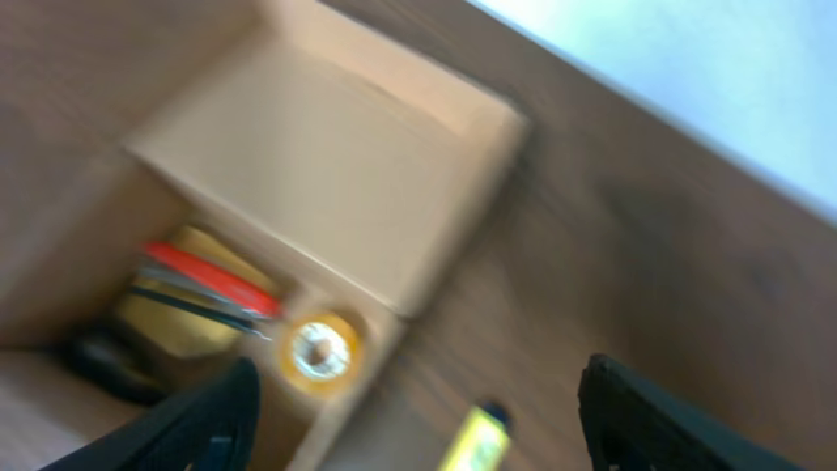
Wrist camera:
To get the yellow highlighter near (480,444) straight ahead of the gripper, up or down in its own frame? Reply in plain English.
In the end effector's frame, pointing straight at the yellow highlighter near (480,444) requires the gripper to move down.
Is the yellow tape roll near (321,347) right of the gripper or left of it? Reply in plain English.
From the hand's current position, the yellow tape roll near (321,347) is to the left.
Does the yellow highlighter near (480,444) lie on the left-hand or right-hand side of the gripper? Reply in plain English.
Relative to my fingers, the yellow highlighter near (480,444) is on my right.
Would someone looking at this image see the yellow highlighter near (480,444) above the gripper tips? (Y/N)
N.
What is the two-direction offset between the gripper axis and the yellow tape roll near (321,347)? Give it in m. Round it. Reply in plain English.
To center the yellow tape roll near (321,347) on the tool axis, the gripper moves 0.07 m to the left and 0.13 m down.
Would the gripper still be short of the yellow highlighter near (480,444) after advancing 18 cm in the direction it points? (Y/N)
N
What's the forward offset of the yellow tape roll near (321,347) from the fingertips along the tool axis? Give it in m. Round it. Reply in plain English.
For the fingertips to be even with the yellow tape roll near (321,347), the arm must advance 0.17 m.
